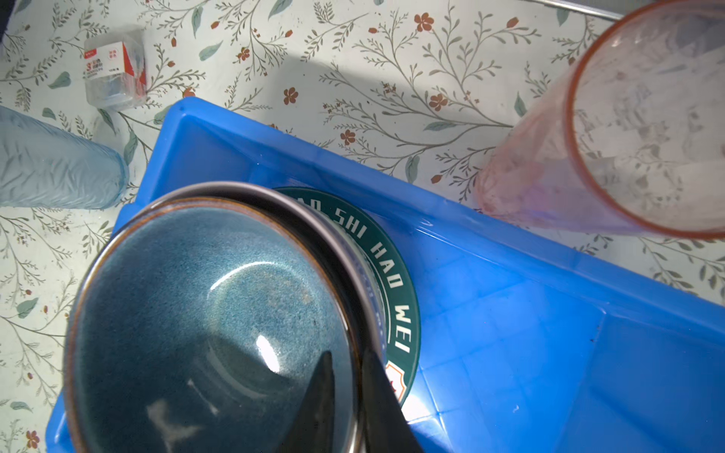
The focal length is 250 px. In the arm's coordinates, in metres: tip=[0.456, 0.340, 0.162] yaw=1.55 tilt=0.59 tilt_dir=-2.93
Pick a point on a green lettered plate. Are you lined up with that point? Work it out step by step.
Green lettered plate: at (391, 282)
Going straight down, the gripper lands at: (346, 365)
Error right in the picture ≈ 0.019 m
Error up in the picture ≈ 0.016 m
Picture right, in the arm's axes = (cos(yaw), sin(yaw)) = (cos(1.55), sin(1.55)) = (0.021, 1.000)
Picture up, in the arm's axes = (-sin(yaw), cos(yaw)) = (-1.000, 0.021)
Move = error right × picture right + error up × picture up = 0.019 × (0.021, 1.000) + 0.016 × (-1.000, 0.021) = (-0.016, 0.019) m
New position = tip + move = (0.456, 0.340) + (-0.016, 0.019) = (0.440, 0.359) m
Length of the move = √((-0.016)² + 0.019²) = 0.025 m
Lined up (within 0.02 m)? 0.025 ≥ 0.02, so no
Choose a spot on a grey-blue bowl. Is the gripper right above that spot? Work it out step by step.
Grey-blue bowl: at (204, 305)
Going straight down, the gripper lands at: (346, 365)
Error right in the picture ≈ -0.097 m
Error up in the picture ≈ 0.007 m
Picture right, in the arm's axes = (cos(yaw), sin(yaw)) = (cos(1.55), sin(1.55)) = (0.021, 1.000)
Picture up, in the arm's axes = (-sin(yaw), cos(yaw)) = (-1.000, 0.021)
Move = error right × picture right + error up × picture up = -0.097 × (0.021, 1.000) + 0.007 × (-1.000, 0.021) = (-0.009, -0.097) m
New position = tip + move = (0.456, 0.340) + (-0.009, -0.097) = (0.447, 0.243) m
Length of the move = √((-0.009)² + (-0.097)²) = 0.097 m
Lined up (within 0.02 m)? 0.097 ≥ 0.02, so no
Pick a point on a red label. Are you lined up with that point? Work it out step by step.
Red label: at (113, 67)
Going straight down, the gripper lands at: (346, 365)
Error right in the picture ≈ -0.262 m
Error up in the picture ≈ 0.217 m
Picture right, in the arm's axes = (cos(yaw), sin(yaw)) = (cos(1.55), sin(1.55)) = (0.021, 1.000)
Picture up, in the arm's axes = (-sin(yaw), cos(yaw)) = (-1.000, 0.021)
Move = error right × picture right + error up × picture up = -0.262 × (0.021, 1.000) + 0.217 × (-1.000, 0.021) = (-0.223, -0.257) m
New position = tip + move = (0.456, 0.340) + (-0.223, -0.257) = (0.233, 0.083) m
Length of the move = √((-0.223)² + (-0.257)²) = 0.340 m
Lined up (within 0.02 m)? 0.340 ≥ 0.02, so no
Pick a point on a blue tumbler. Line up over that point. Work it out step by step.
Blue tumbler: at (59, 164)
Going straight down, the gripper lands at: (346, 365)
Error right in the picture ≈ -0.266 m
Error up in the picture ≈ 0.109 m
Picture right, in the arm's axes = (cos(yaw), sin(yaw)) = (cos(1.55), sin(1.55)) = (0.021, 1.000)
Picture up, in the arm's axes = (-sin(yaw), cos(yaw)) = (-1.000, 0.021)
Move = error right × picture right + error up × picture up = -0.266 × (0.021, 1.000) + 0.109 × (-1.000, 0.021) = (-0.115, -0.264) m
New position = tip + move = (0.456, 0.340) + (-0.115, -0.264) = (0.341, 0.076) m
Length of the move = √((-0.115)² + (-0.264)²) = 0.288 m
Already lined up (within 0.02 m)? 0.288 ≥ 0.02, so no
